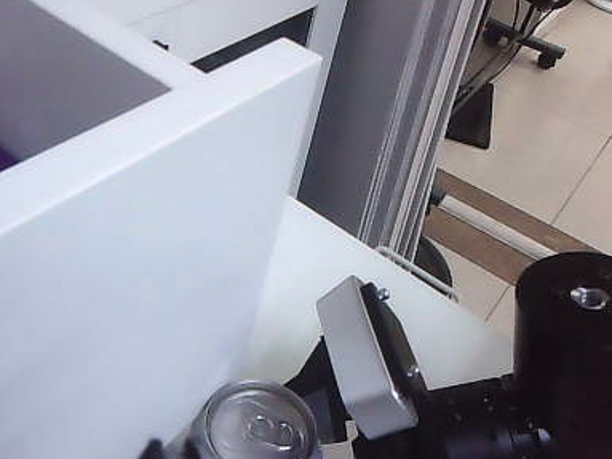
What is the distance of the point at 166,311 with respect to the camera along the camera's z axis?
25.9 cm

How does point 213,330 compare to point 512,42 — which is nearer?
point 213,330

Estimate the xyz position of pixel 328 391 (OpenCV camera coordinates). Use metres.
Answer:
(0.011, 0.085, 0.392)

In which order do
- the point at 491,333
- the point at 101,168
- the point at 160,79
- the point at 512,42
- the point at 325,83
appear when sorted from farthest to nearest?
the point at 512,42, the point at 325,83, the point at 491,333, the point at 160,79, the point at 101,168

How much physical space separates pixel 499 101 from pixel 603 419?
2.40 metres

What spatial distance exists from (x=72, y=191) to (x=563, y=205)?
2190 millimetres

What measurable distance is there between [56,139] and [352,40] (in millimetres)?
740

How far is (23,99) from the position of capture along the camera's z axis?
0.31 m

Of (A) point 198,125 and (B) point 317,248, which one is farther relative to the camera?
(B) point 317,248

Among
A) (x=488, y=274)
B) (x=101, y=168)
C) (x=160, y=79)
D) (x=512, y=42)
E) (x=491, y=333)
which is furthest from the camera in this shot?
(x=512, y=42)

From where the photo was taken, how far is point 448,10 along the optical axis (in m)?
0.92

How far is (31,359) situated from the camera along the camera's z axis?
19.9 cm

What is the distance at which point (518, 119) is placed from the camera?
2.54m

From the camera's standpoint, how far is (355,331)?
1.050ft

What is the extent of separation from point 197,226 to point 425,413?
0.17m

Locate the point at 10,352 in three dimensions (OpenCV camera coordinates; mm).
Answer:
(-78, 33, 189)

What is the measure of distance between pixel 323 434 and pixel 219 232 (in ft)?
0.61

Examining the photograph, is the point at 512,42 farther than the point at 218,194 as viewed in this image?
Yes

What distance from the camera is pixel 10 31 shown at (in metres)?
0.29

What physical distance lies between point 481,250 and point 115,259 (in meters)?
1.82

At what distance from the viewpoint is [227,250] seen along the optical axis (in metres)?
0.28

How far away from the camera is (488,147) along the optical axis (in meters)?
2.37

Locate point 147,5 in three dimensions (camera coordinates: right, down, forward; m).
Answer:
(-0.138, -0.196, 0.614)
